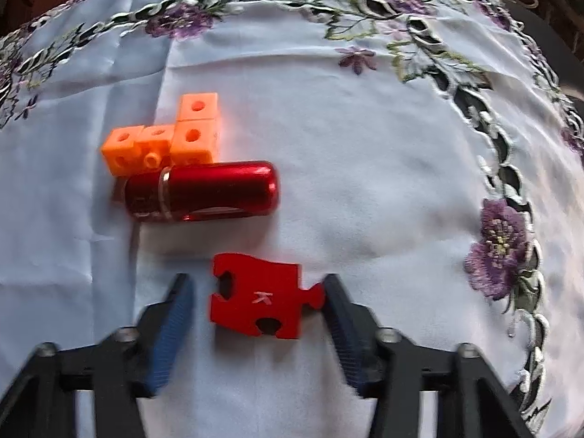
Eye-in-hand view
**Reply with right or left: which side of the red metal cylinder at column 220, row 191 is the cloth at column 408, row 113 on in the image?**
Right.

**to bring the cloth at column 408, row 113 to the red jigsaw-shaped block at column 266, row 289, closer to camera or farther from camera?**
Closer.

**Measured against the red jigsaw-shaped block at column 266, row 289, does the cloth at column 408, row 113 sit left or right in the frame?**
Right.

